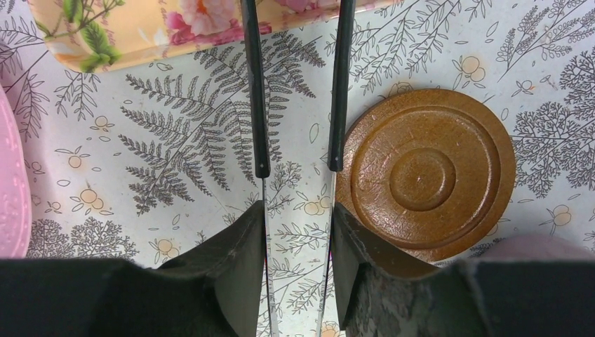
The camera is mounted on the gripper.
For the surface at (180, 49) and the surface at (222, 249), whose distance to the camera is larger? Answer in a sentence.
Ranking the surface at (180, 49) and the surface at (222, 249) by depth, the farther comes out as the surface at (180, 49).

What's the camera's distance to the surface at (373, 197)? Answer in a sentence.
Seen from the camera, the surface at (373, 197) lies at a depth of 7.4 inches.

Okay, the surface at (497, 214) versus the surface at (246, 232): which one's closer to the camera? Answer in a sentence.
The surface at (497, 214) and the surface at (246, 232) differ in depth, and the closer of them is the surface at (246, 232).

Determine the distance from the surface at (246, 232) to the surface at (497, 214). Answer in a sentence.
The actual distance between the surface at (246, 232) and the surface at (497, 214) is close to 6.5 inches.

